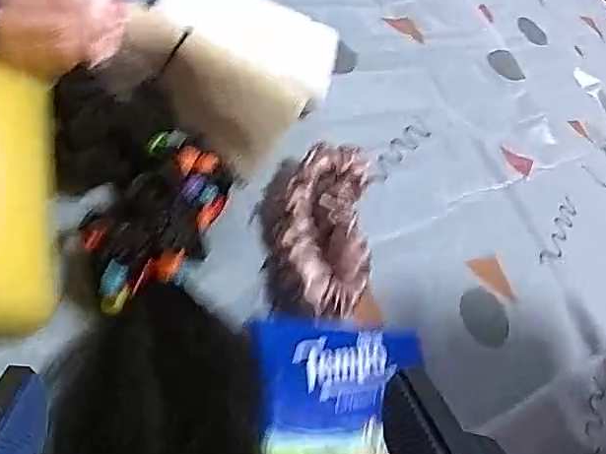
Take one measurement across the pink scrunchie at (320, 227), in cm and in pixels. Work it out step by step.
True size ≈ 3.8 cm
Opposite edges: (271, 231), (359, 231)
Size in the image = 359 − 271 = 88 px
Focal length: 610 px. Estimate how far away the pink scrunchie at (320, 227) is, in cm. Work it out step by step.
Distance = focal length × true size ÷ size in the image = 610 × 3.8 ÷ 88 = 26.3 cm
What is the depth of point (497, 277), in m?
0.283
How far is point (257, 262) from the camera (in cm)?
24.8
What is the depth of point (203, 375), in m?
0.174
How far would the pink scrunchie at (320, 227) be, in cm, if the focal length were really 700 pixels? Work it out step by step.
Distance = focal length × true size ÷ size in the image = 700 × 3.8 ÷ 88 = 30.2 cm
